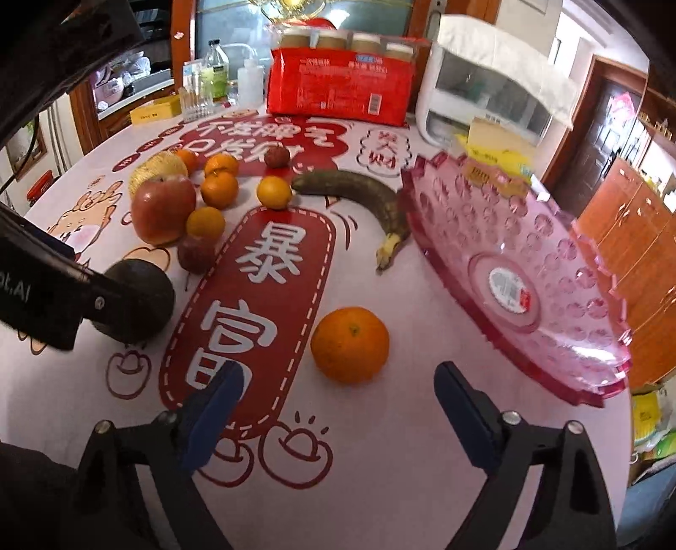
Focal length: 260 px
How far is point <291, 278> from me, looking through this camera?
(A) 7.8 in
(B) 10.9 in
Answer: (A) 7.8 in
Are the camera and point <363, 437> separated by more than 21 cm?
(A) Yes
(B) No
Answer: (B) No
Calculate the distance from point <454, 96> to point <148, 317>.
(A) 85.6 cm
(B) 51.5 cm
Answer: (B) 51.5 cm
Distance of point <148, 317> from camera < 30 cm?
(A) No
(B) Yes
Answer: (B) Yes
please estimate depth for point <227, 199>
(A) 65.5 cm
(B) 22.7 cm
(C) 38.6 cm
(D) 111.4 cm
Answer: (B) 22.7 cm
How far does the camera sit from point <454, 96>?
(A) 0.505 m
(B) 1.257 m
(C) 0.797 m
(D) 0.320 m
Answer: (D) 0.320 m
